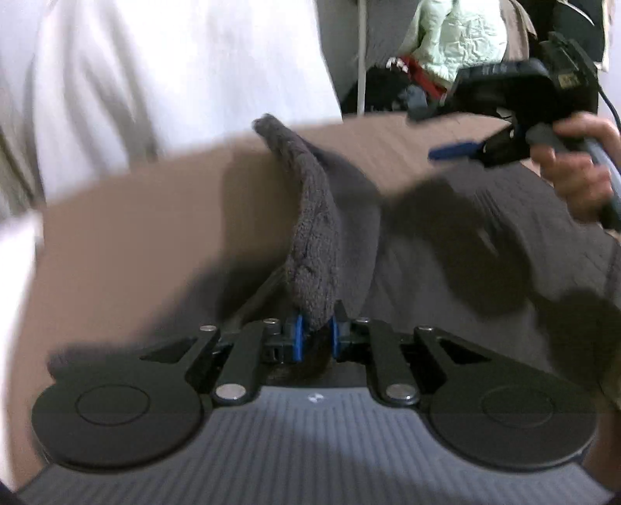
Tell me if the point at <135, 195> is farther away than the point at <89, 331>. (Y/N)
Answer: Y.
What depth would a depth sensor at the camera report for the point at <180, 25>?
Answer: 42.1 centimetres.
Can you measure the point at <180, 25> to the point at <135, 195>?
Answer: 41.4 centimetres.
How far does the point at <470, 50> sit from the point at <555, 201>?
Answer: 89.8 centimetres.
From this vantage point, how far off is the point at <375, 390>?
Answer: 6.7 centimetres.
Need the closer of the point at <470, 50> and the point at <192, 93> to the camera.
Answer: The point at <192, 93>.
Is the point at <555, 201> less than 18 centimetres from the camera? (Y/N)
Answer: N.
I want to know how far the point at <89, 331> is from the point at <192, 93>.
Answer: 52.3 centimetres.
